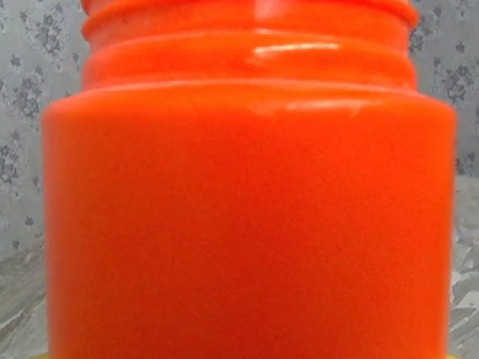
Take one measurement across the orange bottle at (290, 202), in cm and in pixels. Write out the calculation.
Physical size ≈ 4.8 cm
Edge pixels: (46, 202), (451, 202)
Apparent size = 451 − 46 = 405 px
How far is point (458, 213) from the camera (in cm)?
54.1
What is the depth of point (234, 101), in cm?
4.7
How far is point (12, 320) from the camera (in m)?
0.485
